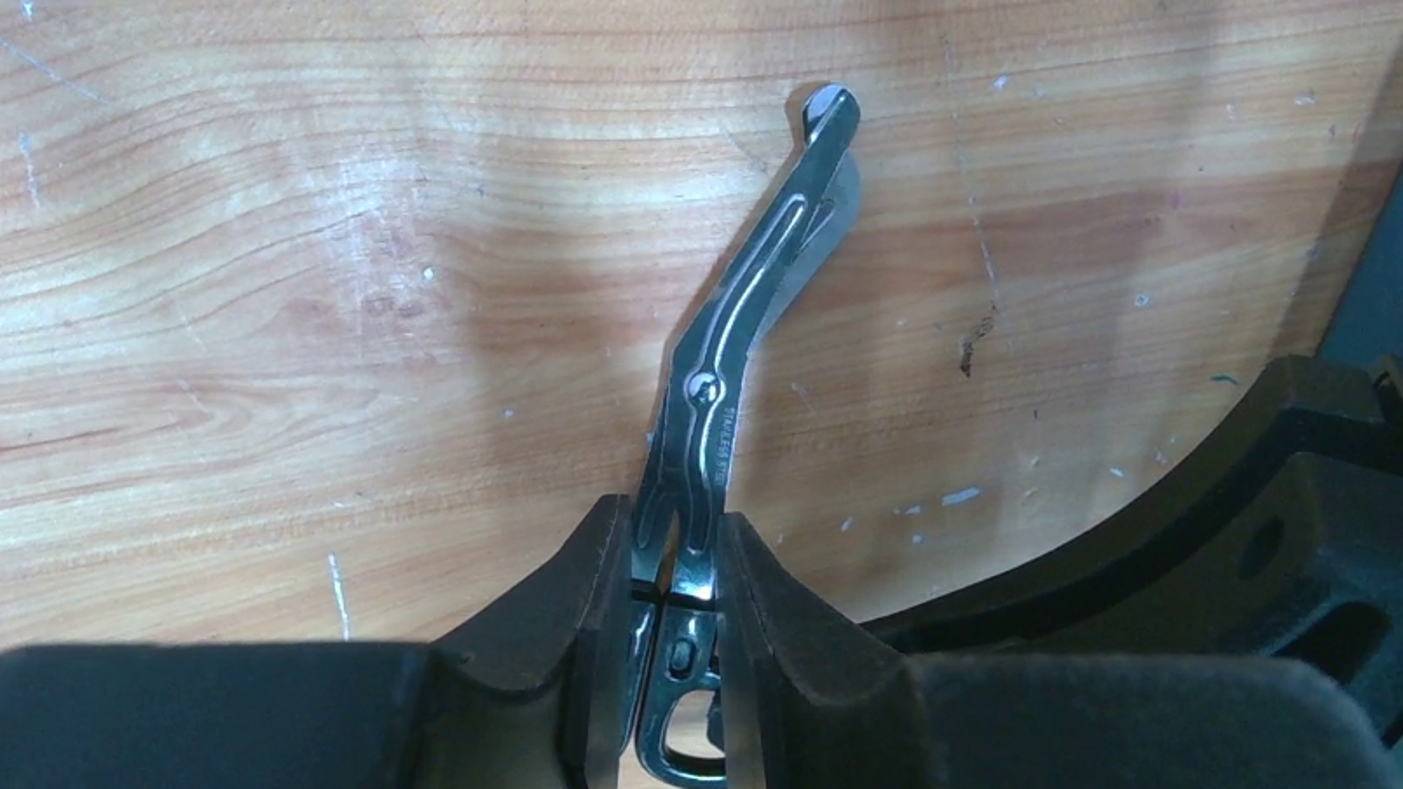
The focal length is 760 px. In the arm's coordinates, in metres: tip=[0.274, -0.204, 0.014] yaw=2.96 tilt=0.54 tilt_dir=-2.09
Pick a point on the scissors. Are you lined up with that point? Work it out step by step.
Scissors: at (808, 217)
Going straight down, the gripper lands at: (672, 520)
Gap right in the image ≈ 0.023 m
Gap up in the image ≈ 0.058 m
Image right, in the arm's axes = (cos(yaw), sin(yaw)) = (cos(2.96), sin(2.96)) = (-0.984, 0.181)
Image up, in the arm's axes = (-sin(yaw), cos(yaw)) = (-0.181, -0.984)
Move = gap right · image right + gap up · image up = 0.023 · (-0.984, 0.181) + 0.058 · (-0.181, -0.984) = (-0.033, -0.053) m
Target = tip + move = (0.274, -0.204) + (-0.033, -0.053) = (0.241, -0.257) m
Length of the move = √((-0.033)² + (-0.053)²) = 0.062 m
Lined up (within 0.02 m)? 0.062 ≥ 0.02, so no
